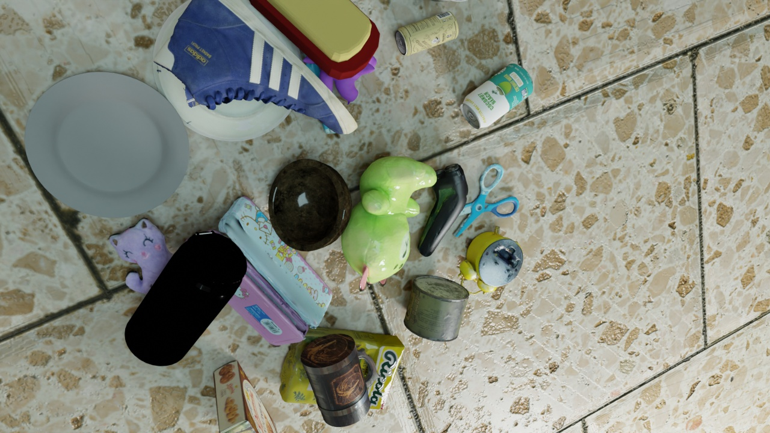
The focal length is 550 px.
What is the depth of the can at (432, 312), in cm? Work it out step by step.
Edges: (443, 277), (426, 339)
Physical size: about 10.0 cm
Apparent size = sqrt((443 - 426)^2 + (339 - 277)^2) = 64 px
Depth = focal length * physical size / apparent size = 550 * 10.0 / 64 = 85.9 cm
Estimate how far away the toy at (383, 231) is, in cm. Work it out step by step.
Edges: (408, 157), (359, 288)
Physical size: about 19.8 cm
Apparent size = sqrt((408 - 359)^2 + (288 - 157)^2) = 140 px
Depth = focal length * physical size / apparent size = 550 * 19.8 / 140 = 77.8 cm
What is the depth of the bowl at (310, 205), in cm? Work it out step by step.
Edges: (308, 159), (308, 251)
Physical size: about 12.5 cm
Apparent size = 251 - 159 = 92 px
Depth = focal length * physical size / apparent size = 550 * 12.5 / 92 = 74.7 cm
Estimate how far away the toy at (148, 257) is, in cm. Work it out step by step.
Edges: (119, 233), (146, 293)
Physical size: about 8.6 cm
Apparent size = sqrt((146 - 119)^2 + (293 - 233)^2) = 66 px
Depth = focal length * physical size / apparent size = 550 * 8.6 / 66 = 71.7 cm
